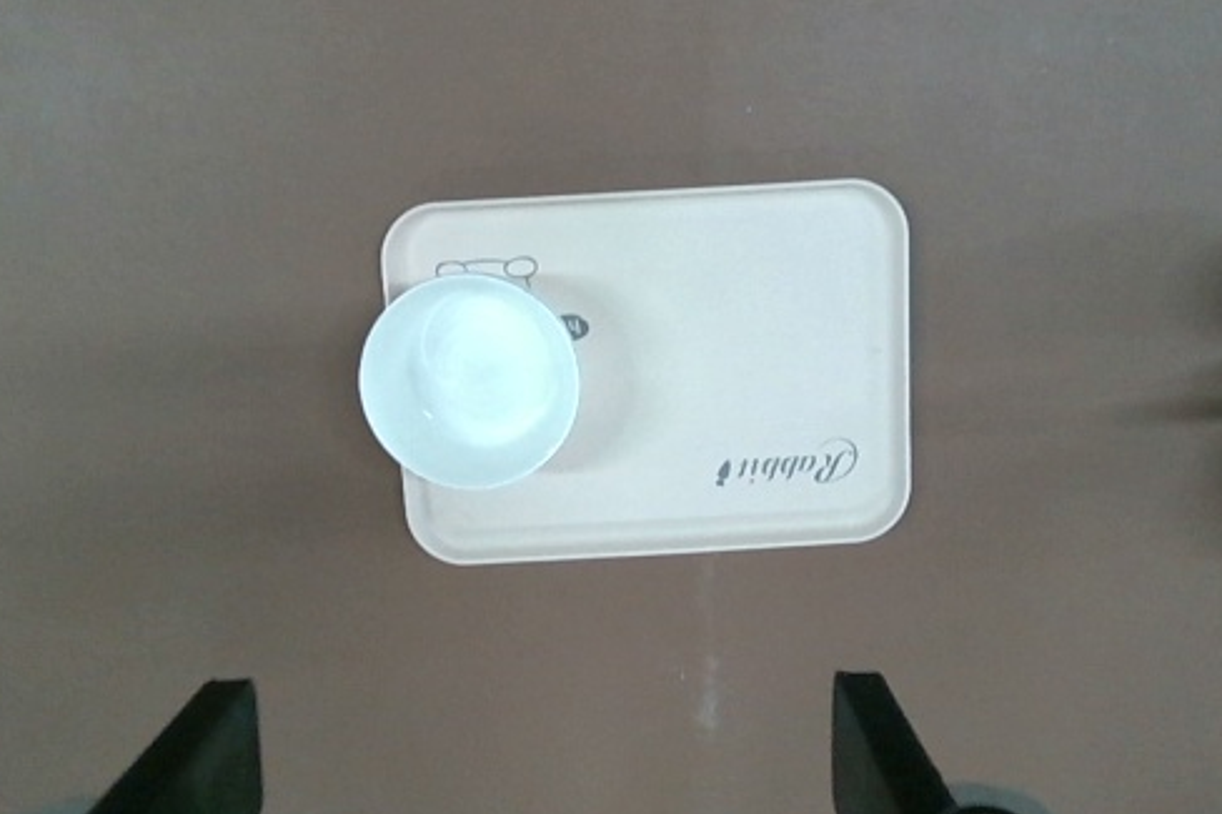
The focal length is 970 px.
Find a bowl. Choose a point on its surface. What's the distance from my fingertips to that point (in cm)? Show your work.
Where the fingertips would meet: pixel (550, 693), depth ≈ 16.4 cm
Bowl: pixel (467, 379), depth ≈ 56.7 cm
Ahead = object depth − fingertip depth = 56.7 − 16.4 = 40.3 cm
Right of the fingertips ≈ -7.4 cm
Down from the fingertips ≈ -3.1 cm
Distance = √(ahead² + right² + down²) = √(40.3² + (-7.4)² + (-3.1)²) = 41.1 cm
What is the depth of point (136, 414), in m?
0.587
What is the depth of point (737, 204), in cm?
56.4
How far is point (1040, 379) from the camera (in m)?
0.583
